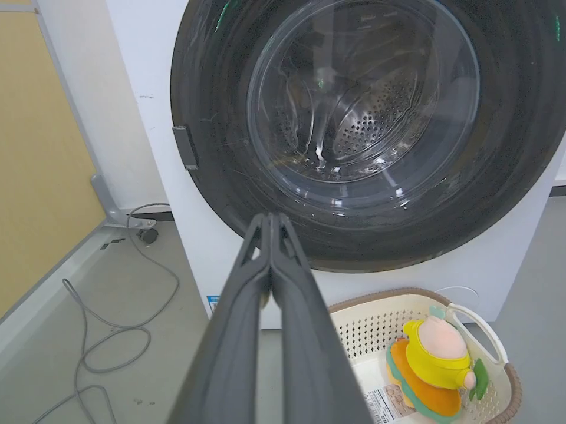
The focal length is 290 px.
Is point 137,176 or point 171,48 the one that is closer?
point 171,48

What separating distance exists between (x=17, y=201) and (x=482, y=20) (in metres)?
1.06

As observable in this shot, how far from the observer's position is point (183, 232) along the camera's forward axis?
51.4 cm

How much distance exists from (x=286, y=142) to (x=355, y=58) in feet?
0.50

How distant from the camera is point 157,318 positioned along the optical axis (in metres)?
0.76

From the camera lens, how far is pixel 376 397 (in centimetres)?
53.1

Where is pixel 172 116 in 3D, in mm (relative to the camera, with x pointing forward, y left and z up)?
(378, 148, 128)

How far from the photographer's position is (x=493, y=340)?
1.409 ft

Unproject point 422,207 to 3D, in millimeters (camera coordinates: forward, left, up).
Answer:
(448, -214, 7)

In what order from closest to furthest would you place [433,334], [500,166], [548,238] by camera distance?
[500,166] < [433,334] < [548,238]

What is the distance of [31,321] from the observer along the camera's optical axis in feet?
2.57

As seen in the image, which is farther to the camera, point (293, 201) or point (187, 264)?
point (187, 264)

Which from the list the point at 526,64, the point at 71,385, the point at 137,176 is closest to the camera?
the point at 526,64

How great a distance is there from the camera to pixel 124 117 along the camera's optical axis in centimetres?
95.2

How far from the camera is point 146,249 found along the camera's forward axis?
40.63 inches

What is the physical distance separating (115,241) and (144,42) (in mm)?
939

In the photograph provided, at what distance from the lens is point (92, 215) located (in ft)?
3.35

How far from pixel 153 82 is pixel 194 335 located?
0.57m

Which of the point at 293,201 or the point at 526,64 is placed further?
the point at 293,201

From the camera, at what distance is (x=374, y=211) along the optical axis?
1.569 ft

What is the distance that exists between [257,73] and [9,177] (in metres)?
0.77

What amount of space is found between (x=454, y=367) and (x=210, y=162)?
0.48 meters

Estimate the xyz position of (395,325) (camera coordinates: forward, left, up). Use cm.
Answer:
(58.4, -22.4, -22.8)
